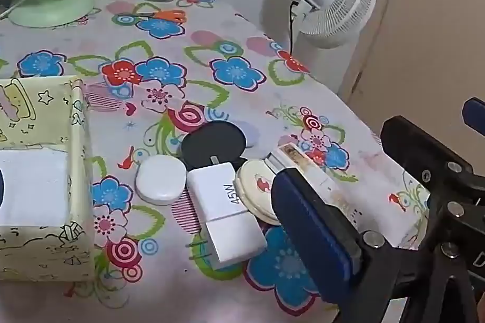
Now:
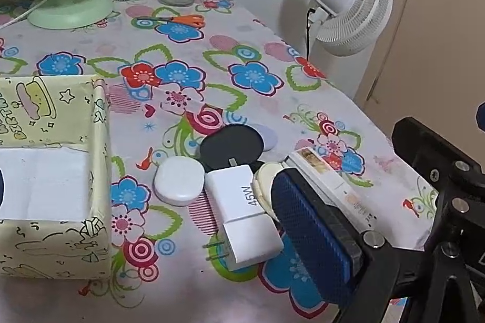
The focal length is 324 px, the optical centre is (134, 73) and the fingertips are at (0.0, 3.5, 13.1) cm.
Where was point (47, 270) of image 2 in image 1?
[31, 273]
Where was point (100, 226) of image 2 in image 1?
[79, 231]
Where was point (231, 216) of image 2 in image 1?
[214, 215]
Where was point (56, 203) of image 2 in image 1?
[37, 205]
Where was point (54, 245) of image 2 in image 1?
[35, 250]
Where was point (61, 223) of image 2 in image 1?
[41, 228]
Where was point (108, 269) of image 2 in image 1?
[91, 271]
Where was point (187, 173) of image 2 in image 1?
[168, 172]
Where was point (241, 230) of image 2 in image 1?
[224, 228]
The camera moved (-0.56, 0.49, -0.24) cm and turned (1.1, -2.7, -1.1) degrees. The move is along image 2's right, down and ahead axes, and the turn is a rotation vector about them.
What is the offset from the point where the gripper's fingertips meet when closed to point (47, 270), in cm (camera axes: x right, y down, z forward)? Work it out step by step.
Same point in image 1: (31, 273)
Lens distortion: too large to triangulate
Estimated depth ≈ 20.1 cm
Right of the camera ≈ -6.4 cm
Down from the camera ≈ 14.5 cm
Offset = (right, down, depth) - fingertips = (-6.4, 14.5, 20.1) - (0.0, 3.5, 13.1) = (-6.4, 11.0, 7.0) cm
If I closed now, would that point be between the fingertips? no
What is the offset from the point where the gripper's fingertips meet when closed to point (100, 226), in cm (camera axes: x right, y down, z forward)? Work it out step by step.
Same point in image 1: (79, 231)
Lens distortion: too large to triangulate
Estimated depth ≈ 17.4 cm
Right of the camera ≈ -2.0 cm
Down from the camera ≈ 9.0 cm
Offset = (right, down, depth) - fingertips = (-2.0, 9.0, 17.4) - (0.0, 3.5, 13.1) = (-2.0, 5.5, 4.3) cm
If I closed now, would that point be between the fingertips? no
